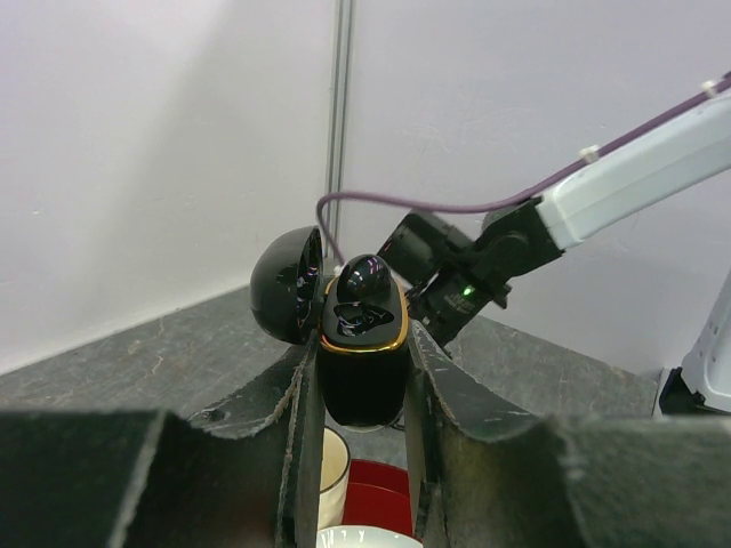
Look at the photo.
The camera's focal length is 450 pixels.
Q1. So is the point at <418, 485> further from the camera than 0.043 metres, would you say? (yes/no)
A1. yes

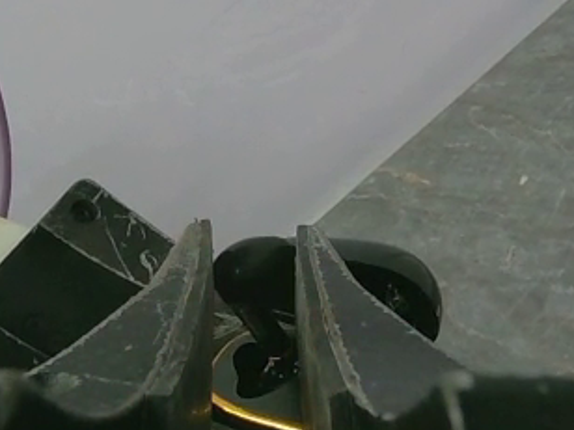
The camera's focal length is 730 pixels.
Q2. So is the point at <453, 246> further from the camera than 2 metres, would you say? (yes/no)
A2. no

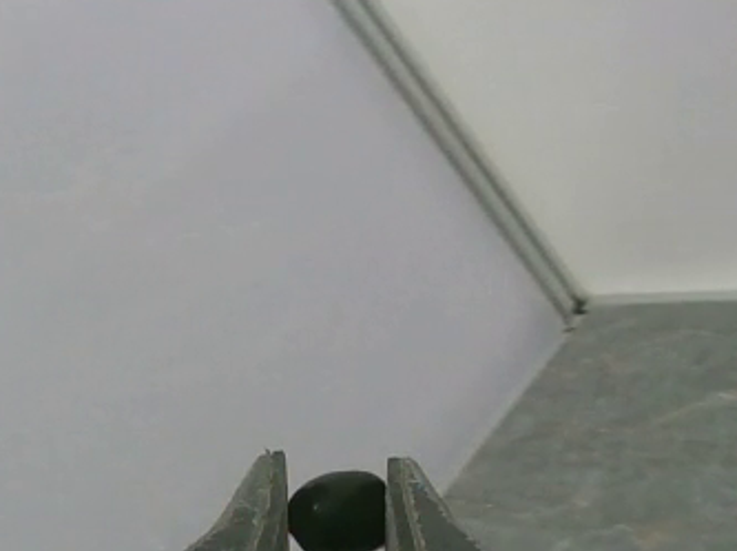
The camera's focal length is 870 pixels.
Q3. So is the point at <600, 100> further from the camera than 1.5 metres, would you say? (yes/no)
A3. no

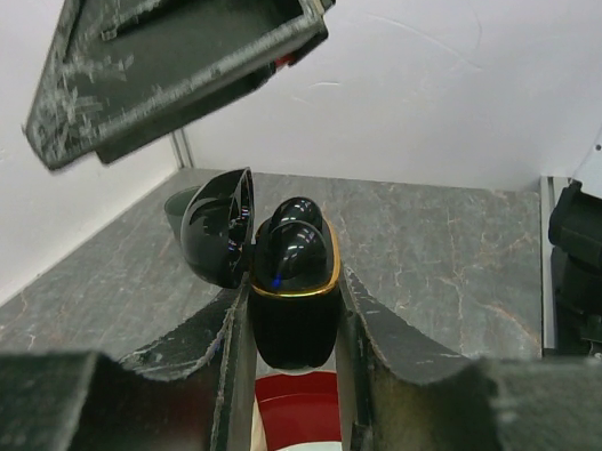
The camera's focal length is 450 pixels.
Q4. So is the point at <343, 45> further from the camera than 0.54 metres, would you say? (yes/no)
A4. yes

